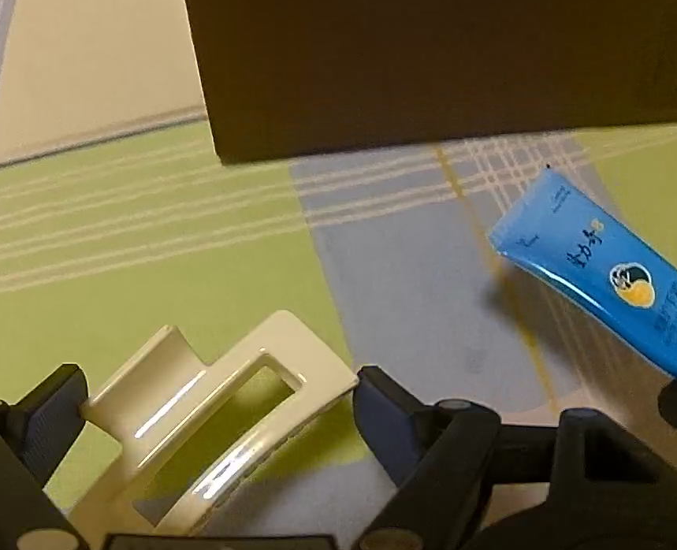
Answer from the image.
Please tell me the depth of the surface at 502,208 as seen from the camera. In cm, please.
25.7 cm
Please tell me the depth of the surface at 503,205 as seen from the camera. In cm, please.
25.8 cm
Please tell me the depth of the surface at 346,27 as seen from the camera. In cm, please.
20.2 cm
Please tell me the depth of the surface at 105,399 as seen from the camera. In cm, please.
13.9 cm
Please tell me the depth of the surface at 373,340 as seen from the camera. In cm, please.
22.5 cm
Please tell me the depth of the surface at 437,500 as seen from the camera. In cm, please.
7.6 cm
